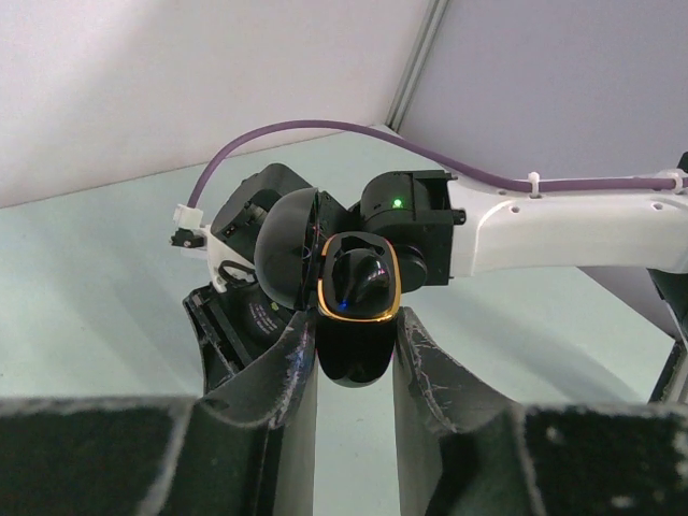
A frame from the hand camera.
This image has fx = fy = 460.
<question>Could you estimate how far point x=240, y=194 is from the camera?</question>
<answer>The z-distance from the camera to point x=240, y=194 is 13.0 in.</answer>
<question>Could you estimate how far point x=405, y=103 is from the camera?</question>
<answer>The z-distance from the camera to point x=405, y=103 is 40.6 in.</answer>
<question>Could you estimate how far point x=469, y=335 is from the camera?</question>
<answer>The z-distance from the camera to point x=469, y=335 is 24.8 in.</answer>
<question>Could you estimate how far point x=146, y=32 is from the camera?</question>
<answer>The z-distance from the camera to point x=146, y=32 is 22.2 in.</answer>
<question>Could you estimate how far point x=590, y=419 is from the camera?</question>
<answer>The z-distance from the camera to point x=590, y=419 is 1.4 in.</answer>
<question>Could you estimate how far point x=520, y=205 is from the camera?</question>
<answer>The z-distance from the camera to point x=520, y=205 is 12.0 in.</answer>
